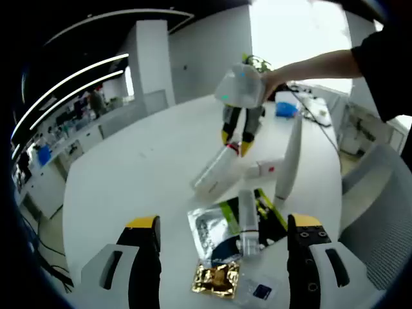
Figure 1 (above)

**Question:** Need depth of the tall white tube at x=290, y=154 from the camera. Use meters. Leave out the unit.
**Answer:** 0.169

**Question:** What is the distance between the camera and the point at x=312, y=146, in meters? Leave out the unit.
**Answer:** 0.397

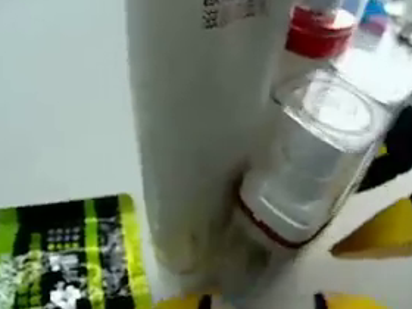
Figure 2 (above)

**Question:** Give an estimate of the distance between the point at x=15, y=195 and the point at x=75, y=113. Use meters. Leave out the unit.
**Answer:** 0.087

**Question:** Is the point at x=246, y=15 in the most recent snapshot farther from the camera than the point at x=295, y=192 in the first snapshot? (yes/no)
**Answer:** No

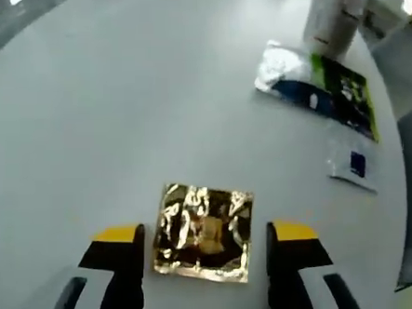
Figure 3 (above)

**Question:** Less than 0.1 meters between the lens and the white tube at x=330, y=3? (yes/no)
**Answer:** No

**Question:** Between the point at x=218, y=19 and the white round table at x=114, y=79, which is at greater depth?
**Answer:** point at x=218, y=19

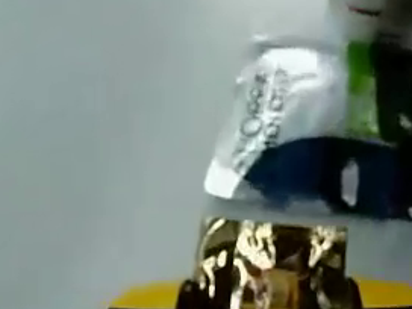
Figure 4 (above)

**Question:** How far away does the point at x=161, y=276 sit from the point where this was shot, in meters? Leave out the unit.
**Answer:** 0.132

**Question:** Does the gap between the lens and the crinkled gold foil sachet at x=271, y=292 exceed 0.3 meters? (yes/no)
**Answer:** No

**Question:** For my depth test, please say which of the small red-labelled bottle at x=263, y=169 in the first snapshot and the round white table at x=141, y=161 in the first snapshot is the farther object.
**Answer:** round white table

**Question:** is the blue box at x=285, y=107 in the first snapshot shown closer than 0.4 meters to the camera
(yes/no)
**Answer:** No

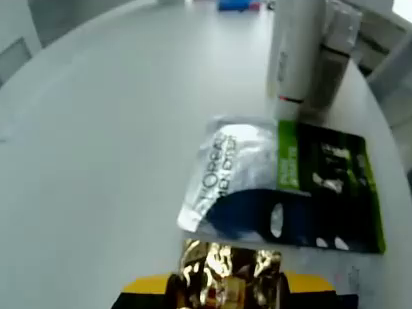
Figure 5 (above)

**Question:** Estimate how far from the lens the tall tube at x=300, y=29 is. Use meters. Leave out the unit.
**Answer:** 0.118

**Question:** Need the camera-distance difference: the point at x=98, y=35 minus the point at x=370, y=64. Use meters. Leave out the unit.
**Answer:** -0.912

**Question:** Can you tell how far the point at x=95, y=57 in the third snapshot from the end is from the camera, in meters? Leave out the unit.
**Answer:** 0.225

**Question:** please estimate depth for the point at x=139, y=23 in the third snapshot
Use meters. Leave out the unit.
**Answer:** 0.274

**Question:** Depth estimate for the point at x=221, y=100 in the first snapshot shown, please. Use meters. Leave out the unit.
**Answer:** 0.215

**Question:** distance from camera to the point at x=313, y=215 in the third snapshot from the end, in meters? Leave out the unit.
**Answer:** 0.128

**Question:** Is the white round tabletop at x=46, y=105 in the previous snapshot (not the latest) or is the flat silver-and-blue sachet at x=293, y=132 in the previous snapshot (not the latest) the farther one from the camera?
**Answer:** white round tabletop

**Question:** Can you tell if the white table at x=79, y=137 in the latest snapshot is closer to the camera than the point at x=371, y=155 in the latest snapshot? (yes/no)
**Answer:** No

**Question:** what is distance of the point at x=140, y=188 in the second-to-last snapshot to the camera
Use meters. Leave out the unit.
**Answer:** 0.157

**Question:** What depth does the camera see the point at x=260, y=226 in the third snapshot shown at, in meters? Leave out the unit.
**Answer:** 0.126

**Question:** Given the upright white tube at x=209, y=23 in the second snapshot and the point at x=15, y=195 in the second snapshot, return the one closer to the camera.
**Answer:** upright white tube at x=209, y=23 in the second snapshot

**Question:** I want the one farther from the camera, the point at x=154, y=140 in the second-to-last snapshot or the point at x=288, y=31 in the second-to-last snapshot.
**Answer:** point at x=288, y=31 in the second-to-last snapshot

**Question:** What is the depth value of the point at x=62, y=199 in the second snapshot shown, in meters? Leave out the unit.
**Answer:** 0.184

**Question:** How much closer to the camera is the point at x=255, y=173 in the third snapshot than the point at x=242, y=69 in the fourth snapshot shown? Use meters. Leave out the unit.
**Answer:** 0.042

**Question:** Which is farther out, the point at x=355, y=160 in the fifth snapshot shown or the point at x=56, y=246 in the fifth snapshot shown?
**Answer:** point at x=355, y=160 in the fifth snapshot shown

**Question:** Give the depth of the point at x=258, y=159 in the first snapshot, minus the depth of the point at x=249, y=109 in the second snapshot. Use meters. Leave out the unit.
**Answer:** 0.291

